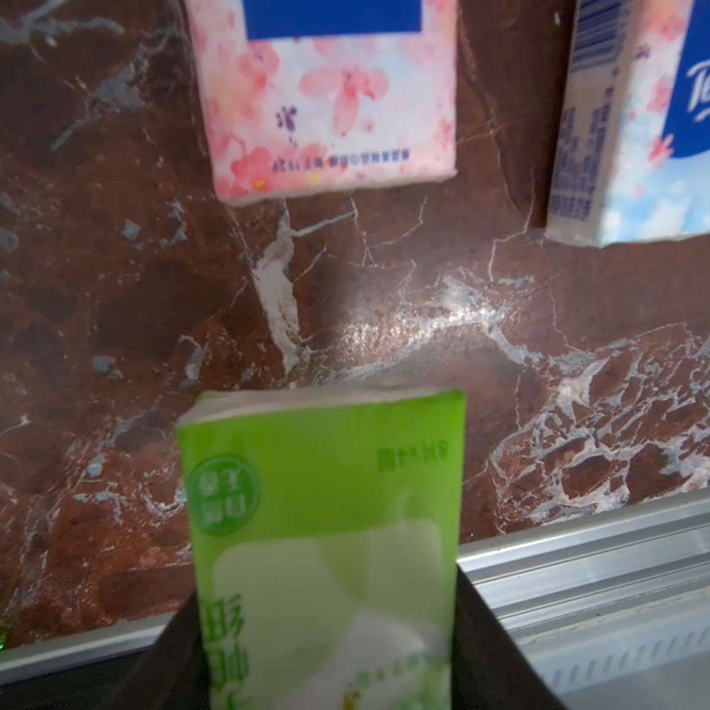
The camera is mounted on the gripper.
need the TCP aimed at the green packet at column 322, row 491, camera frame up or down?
Up.
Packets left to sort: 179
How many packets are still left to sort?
179 packets
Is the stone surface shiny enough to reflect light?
Yes, there is a bright glare on the stone.
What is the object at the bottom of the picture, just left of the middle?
A green tissue packet
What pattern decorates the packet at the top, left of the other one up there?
Pink flowers
